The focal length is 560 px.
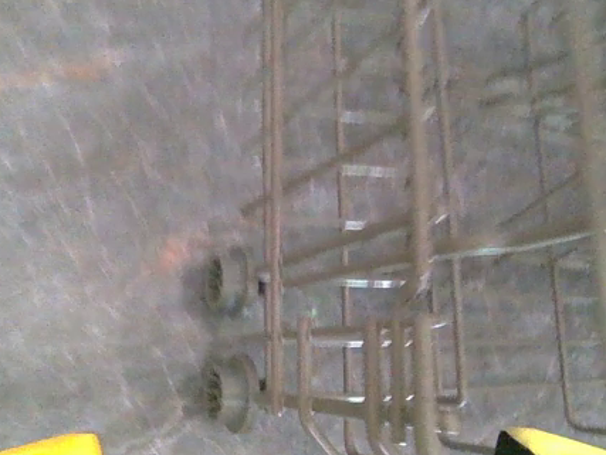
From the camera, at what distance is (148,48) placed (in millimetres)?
294

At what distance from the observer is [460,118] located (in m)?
0.41

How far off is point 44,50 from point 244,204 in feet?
0.40

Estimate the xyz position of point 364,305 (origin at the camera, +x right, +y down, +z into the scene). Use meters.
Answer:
(0.036, 0.046, 0.326)

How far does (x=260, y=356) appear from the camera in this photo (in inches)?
11.28

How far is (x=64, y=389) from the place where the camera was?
236 millimetres

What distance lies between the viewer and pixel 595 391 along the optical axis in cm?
41.5

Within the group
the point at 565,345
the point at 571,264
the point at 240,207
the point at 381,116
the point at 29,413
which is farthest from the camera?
the point at 571,264

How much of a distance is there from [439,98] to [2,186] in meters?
0.29

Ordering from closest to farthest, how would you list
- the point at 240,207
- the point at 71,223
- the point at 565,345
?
the point at 71,223
the point at 240,207
the point at 565,345

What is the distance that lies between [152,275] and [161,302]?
14 mm

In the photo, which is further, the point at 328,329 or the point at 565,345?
the point at 565,345

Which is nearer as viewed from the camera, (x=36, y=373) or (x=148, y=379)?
(x=36, y=373)

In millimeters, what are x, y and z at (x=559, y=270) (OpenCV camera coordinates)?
(194, 32, 424)

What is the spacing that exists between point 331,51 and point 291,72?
0.120 ft

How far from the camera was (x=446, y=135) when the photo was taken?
0.39 metres

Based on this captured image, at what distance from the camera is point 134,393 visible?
25.0 centimetres

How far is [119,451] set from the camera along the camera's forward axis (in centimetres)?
24.1

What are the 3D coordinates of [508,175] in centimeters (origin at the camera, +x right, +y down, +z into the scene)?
(15.3, -3.9, 41.9)

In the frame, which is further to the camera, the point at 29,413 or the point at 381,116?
the point at 381,116

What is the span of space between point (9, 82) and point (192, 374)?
16.0 cm

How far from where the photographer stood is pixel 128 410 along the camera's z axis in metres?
0.25

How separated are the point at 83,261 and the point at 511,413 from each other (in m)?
0.29
